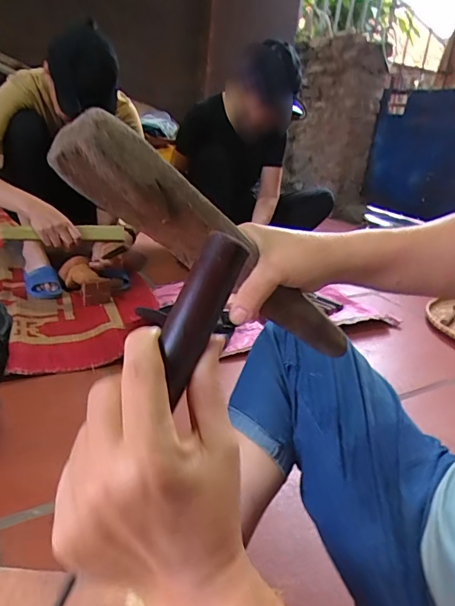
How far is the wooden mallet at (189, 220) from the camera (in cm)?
36.0
